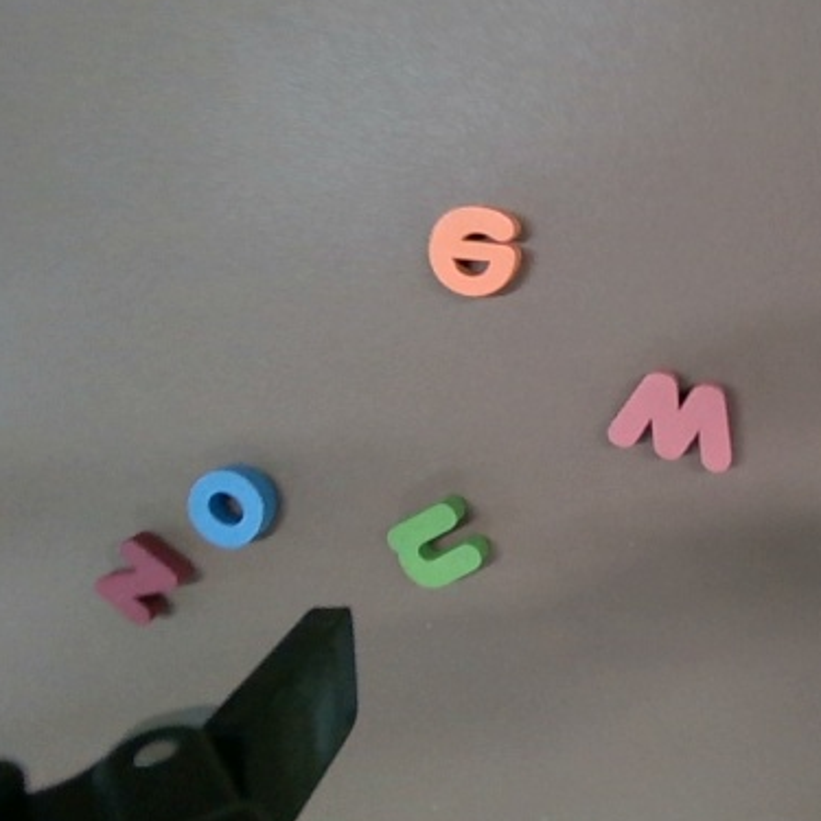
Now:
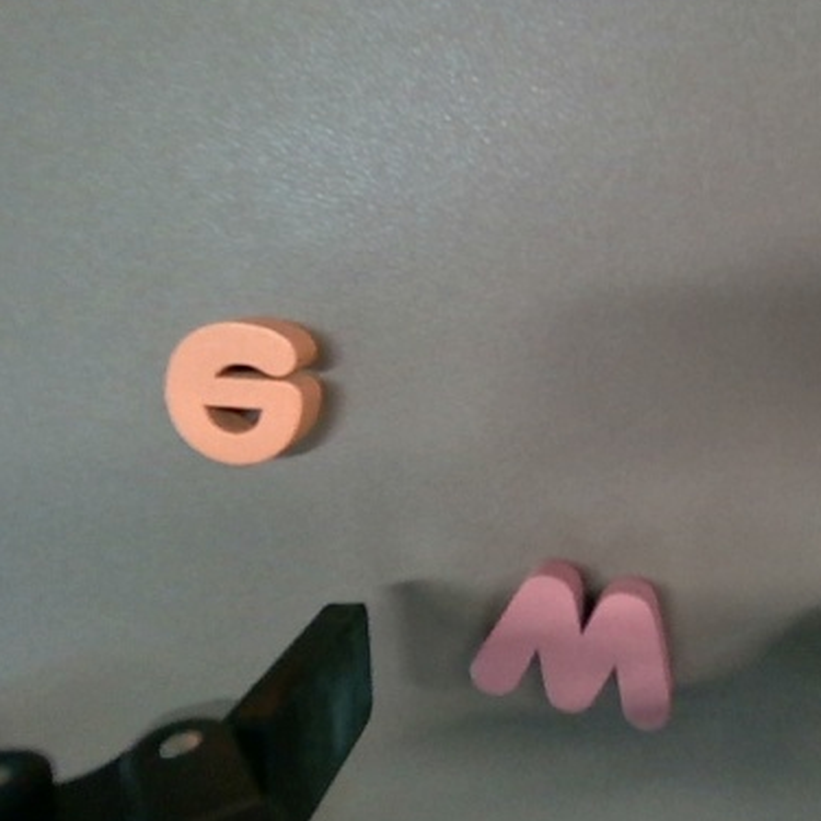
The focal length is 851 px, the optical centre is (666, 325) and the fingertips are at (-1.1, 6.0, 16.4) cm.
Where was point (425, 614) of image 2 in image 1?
[579, 402]
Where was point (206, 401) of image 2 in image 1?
[454, 254]
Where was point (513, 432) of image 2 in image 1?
[641, 287]
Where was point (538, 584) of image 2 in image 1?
[653, 378]
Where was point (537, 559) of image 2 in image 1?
[650, 367]
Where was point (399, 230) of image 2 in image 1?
[578, 155]
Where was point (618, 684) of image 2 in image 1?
[699, 445]
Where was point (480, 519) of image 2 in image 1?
[615, 343]
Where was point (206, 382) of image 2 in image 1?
[456, 242]
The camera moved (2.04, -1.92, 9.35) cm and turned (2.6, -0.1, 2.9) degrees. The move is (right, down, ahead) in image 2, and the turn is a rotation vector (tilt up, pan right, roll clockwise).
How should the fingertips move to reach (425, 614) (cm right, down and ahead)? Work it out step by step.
In image 1: (579, 402)
Lens distortion: small
Corrected for the turn = (579, 402) rotated by (-2.6, 0.1, -2.9) degrees = (585, 445)
Shift in y = 445 − 614 = -169 px
Pixels from centre = 445 − 325 = 120 px
Depth = (focal length × move down − pixels from centre × move ahead) / shift = (851 × (-1.92) − 120 × 9.35) / (-169) = (-1633.92 − 1122) / (-169) = -2755.92 / (-169) = 16.3 cm
Right of the camera = (x − centre x) × depth / focal length = (425 − 666) × 16.3 / 851 = -4.6 cm
Down from the camera = (y − centre y) × depth / focal length = (614 − 325) × 16.3 / 851 = 5.5 cm
From the fingertips = (right, down, depth) − fingertips = (-4.6, 5.5, 16.3) − (-1.1, 6.0, 16.4) = (-3.5, -0.5, -0.1) cm
Between the fingers? maybe
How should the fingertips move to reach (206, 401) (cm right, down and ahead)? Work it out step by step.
In image 1: (454, 254)
Lens distortion: small
Corrected for the turn = (454, 254) rotated by (-2.6, 0.1, -2.9) degrees = (454, 304)
Shift in x = 454 − 206 = 248 px
Pixels from centre = 454 − 666 = -212 px
Depth = (focal length × move right − pixels from centre × move ahead) / shift = (851 × 2.04 − (-212) × 9.35) / 248 = (1736.04 − (-1982.2)) / 248 = 3718.24 / 248 = 15.0 cm
Right of the camera = (x − centre x) × depth / focal length = (206 − 666) × 15.0 / 851 = -8.1 cm
Down from the camera = (y − centre y) × depth / focal length = (401 − 325) × 15.0 / 851 = 1.3 cm
From the fingertips = (right, down, depth) − fingertips = (-8.1, 1.3, 15.0) − (-1.1, 6.0, 16.4) = (-7.0, -4.7, -1.4) cm
Between the fingers? no
